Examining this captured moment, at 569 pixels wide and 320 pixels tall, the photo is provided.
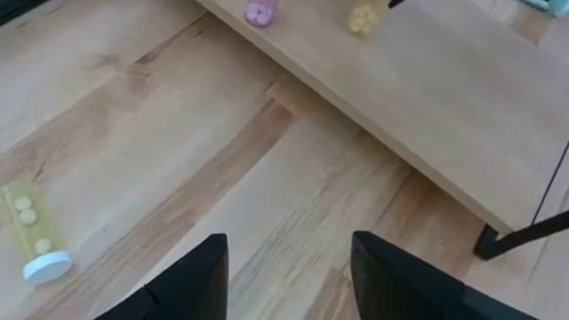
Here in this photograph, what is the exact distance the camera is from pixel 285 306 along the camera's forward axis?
28.0 cm

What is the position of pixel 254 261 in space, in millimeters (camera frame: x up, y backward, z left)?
(-70, -289, 21)

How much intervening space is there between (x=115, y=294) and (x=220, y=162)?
0.388ft

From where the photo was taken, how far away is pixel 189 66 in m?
0.354

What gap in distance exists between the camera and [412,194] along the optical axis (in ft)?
1.157

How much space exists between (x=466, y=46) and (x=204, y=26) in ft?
0.757

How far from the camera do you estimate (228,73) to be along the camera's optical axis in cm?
36.2

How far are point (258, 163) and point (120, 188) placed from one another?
0.339ft

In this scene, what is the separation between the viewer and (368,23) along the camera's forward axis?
0.350 metres

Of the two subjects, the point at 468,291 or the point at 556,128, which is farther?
the point at 556,128

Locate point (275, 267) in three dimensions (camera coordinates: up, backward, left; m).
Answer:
(-0.074, -0.291, 0.006)

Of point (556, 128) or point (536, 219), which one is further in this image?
point (556, 128)

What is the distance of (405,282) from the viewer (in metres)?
0.076

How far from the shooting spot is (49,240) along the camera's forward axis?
0.257m

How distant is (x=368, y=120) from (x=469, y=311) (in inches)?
10.32

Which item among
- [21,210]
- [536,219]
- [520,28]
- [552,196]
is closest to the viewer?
[21,210]

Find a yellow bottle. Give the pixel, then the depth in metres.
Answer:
[36,233], 0.256 metres

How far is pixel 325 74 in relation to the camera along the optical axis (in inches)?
12.93
